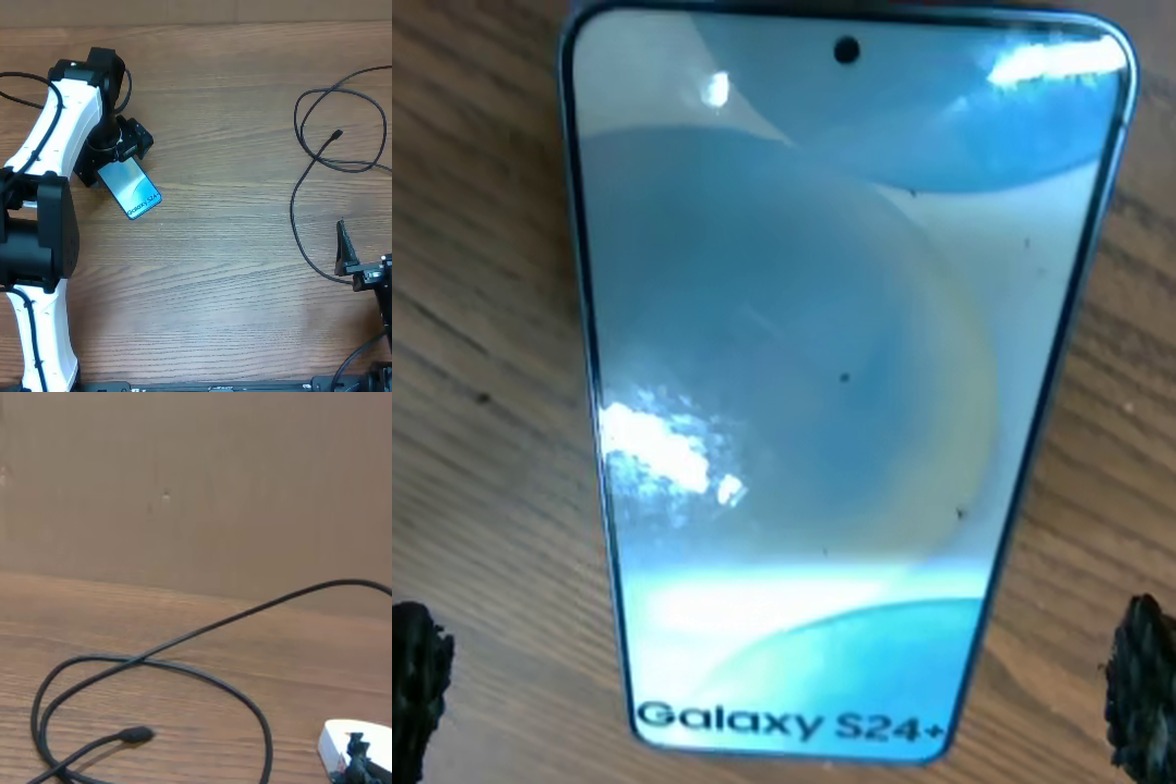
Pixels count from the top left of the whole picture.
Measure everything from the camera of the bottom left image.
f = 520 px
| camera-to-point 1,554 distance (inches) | 24.1 |
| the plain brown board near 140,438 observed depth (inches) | 22.6 |
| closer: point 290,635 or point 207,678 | point 207,678 |
